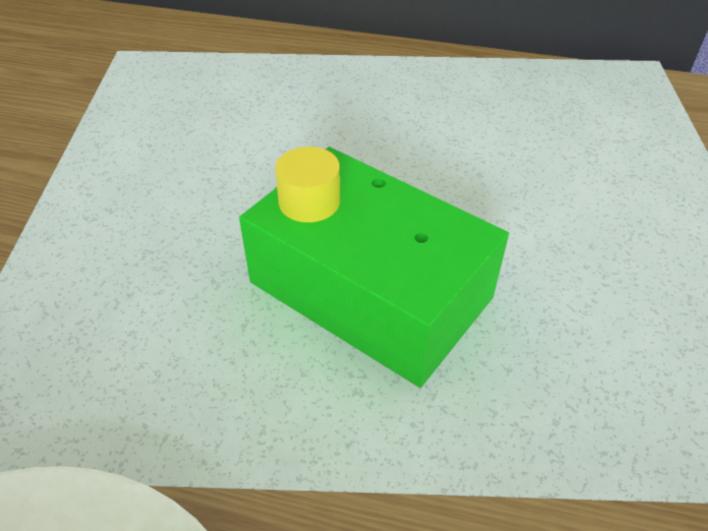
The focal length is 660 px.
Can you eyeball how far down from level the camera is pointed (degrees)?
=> 47
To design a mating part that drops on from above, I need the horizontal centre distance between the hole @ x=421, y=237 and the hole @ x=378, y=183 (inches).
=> 2
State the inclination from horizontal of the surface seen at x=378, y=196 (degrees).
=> 0
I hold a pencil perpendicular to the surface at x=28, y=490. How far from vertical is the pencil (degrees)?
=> 44
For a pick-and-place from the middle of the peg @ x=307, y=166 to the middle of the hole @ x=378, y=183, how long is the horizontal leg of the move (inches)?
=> 2
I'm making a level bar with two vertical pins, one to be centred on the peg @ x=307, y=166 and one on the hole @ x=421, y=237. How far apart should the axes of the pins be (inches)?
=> 3
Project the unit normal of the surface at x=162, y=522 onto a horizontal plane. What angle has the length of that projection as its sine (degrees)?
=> 41
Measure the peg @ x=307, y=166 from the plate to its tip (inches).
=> 1
